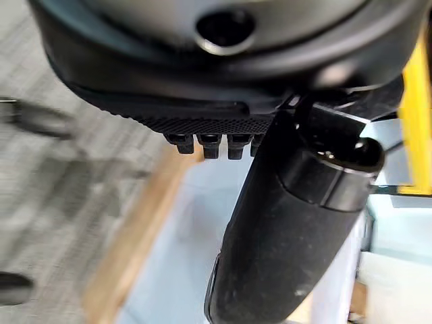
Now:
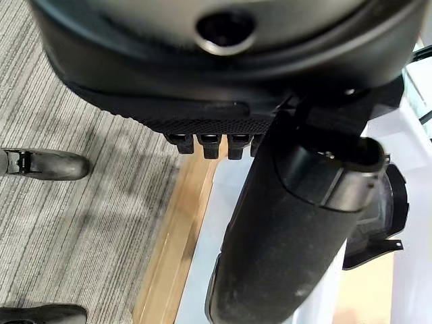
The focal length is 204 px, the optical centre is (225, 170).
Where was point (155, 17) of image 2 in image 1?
on the gripper
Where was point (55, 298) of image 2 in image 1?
[4, 268]
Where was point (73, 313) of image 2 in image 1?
[20, 286]
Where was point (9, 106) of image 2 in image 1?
out of view
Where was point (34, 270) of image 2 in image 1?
out of view
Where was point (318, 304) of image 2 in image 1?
hidden
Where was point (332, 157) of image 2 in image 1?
on the gripper
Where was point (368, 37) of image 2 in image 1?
on the gripper
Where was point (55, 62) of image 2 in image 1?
on the gripper
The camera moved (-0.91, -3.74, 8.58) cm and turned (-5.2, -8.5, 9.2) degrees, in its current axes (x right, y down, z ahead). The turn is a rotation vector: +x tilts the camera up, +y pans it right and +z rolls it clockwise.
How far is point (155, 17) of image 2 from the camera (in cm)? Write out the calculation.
Same point in image 1: it moves with the camera, so can't triangulate
Estimated depth: about 4.4 cm
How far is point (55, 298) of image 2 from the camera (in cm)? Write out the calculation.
Same point in image 1: (4, 268)
Lens distortion: too large to triangulate
Estimated depth: about 45.2 cm
